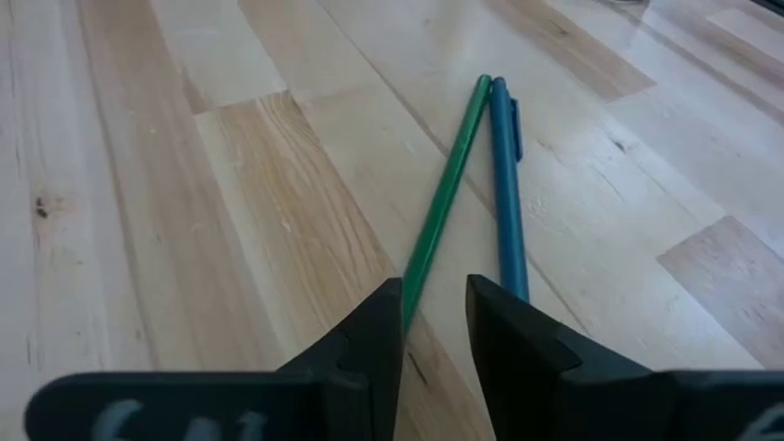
[request] Does the direction the gripper faces take it within 3 centimeters of the green pencil @ [444, 197]? (Y/N)
[reply] Y
[request] Figure out the distance from the fingertips to the teal-blue pen @ [505, 184].
[reply] 7 centimeters
[request] Suppose you drive the end effector forward by 2 centimeters. Would you still come up short of the green pencil @ [444, 197]? (Y/N)
[reply] Y
